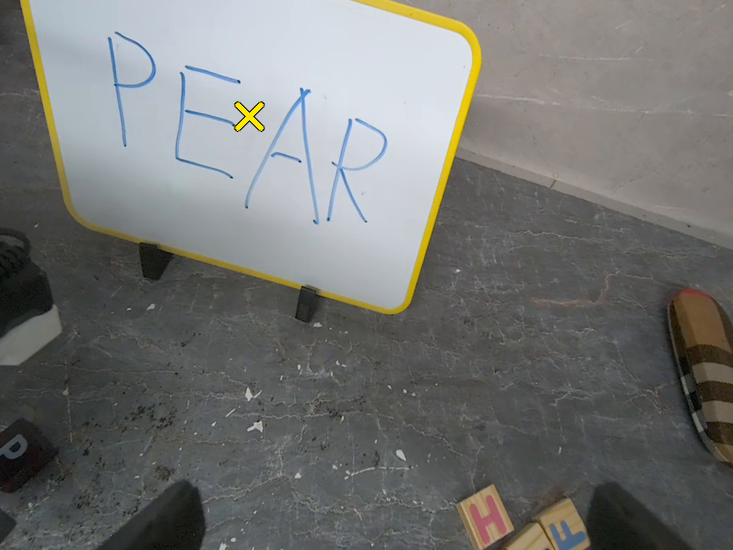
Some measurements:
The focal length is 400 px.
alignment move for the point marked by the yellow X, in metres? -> Left: 0.111 m; up: 0.052 m
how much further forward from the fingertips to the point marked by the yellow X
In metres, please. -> 0.233 m
